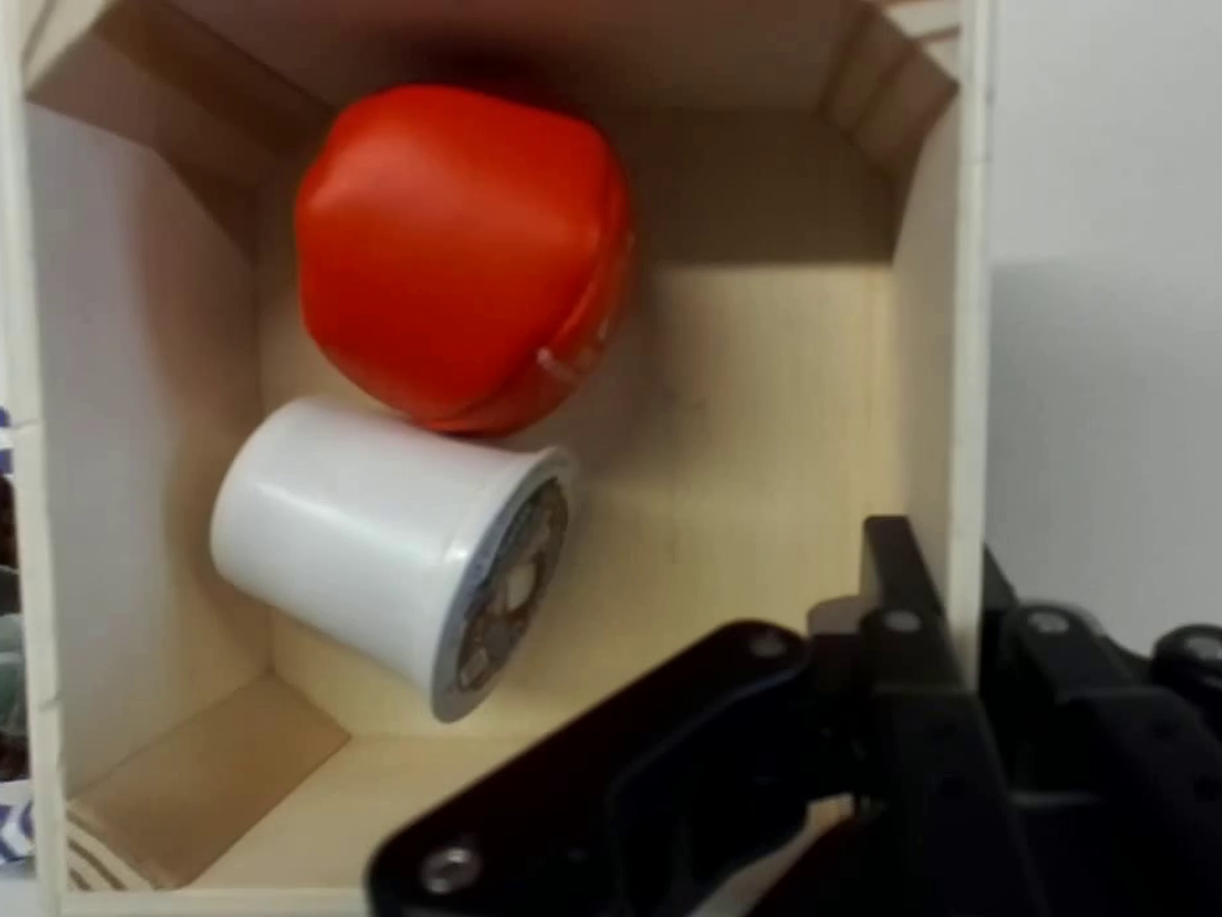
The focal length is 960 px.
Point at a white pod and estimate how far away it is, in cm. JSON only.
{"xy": [357, 523], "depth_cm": 15.5}
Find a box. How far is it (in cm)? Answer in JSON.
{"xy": [787, 417], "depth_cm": 19.0}
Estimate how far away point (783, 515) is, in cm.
19.3
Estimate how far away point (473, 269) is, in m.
0.143
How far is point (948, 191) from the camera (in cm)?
13.9
